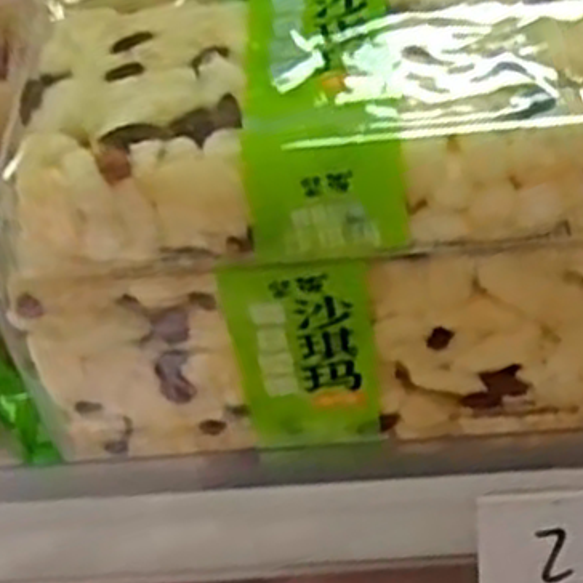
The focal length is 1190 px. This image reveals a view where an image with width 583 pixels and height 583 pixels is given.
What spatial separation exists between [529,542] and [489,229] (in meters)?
0.110

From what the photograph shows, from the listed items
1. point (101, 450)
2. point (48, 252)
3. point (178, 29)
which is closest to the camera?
point (48, 252)

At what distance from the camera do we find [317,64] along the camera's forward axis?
280 mm

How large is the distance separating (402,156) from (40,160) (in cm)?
7.8

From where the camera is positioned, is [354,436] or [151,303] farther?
[354,436]

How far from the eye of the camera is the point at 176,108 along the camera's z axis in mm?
273

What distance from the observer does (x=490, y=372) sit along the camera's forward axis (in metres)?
0.310

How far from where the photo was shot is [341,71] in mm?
277

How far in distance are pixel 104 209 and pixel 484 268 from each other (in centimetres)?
8.8

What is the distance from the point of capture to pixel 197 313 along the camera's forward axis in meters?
0.290

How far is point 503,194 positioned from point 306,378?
0.251ft

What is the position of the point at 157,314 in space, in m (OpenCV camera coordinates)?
(-0.032, 0.006, 0.291)

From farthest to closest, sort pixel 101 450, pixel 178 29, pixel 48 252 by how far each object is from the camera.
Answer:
pixel 101 450 > pixel 178 29 > pixel 48 252

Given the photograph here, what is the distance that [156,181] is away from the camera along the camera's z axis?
0.259 m

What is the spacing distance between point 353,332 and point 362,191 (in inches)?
1.83

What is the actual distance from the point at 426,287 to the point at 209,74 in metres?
0.071

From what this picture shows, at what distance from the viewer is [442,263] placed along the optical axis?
0.910ft

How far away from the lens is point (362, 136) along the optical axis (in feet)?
0.833

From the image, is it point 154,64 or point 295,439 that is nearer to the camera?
point 154,64

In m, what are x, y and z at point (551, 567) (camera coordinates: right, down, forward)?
(0.074, 0.079, 0.332)

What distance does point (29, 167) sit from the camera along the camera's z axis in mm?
263

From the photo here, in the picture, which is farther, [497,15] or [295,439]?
[295,439]

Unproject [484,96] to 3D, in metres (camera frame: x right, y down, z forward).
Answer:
(0.042, -0.043, 0.262)
